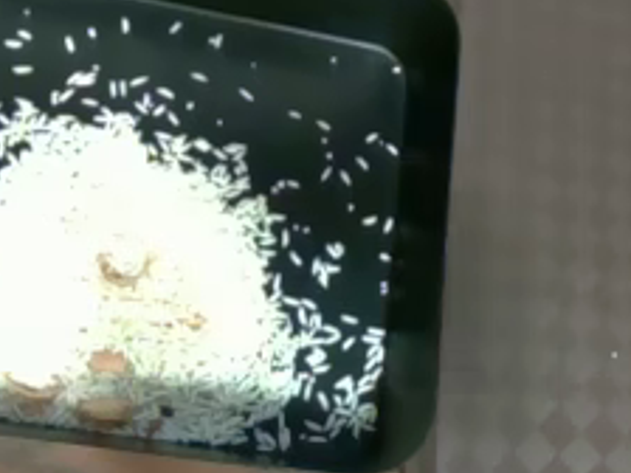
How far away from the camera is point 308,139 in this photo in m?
0.355

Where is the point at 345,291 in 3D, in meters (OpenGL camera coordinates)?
(0.011, -0.020, -0.340)

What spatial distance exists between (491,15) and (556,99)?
4.6cm

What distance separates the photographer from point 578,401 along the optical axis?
34.1 centimetres

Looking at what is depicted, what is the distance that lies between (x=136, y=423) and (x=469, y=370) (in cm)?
12.0

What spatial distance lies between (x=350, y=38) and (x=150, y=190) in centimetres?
10.4

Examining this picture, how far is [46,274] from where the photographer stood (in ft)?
1.051

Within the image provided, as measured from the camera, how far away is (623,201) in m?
0.372

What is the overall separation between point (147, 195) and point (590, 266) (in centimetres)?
17.3

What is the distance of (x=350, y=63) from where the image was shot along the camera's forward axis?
14.54 inches

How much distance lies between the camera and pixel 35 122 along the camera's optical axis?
0.339 m

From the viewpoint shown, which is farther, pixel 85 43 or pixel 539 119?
pixel 539 119

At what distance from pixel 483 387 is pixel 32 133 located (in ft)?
0.620

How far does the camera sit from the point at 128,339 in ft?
1.042

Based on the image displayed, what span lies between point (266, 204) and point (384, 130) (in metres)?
0.058

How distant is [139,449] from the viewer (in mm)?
294

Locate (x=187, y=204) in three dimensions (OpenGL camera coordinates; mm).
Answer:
(-46, 12, -338)

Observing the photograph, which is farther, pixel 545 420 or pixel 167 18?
pixel 167 18

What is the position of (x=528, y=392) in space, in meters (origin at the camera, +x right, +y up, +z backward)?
(0.079, -0.058, -0.339)

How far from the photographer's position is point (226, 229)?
1.108 ft

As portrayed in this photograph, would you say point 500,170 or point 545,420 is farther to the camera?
point 500,170
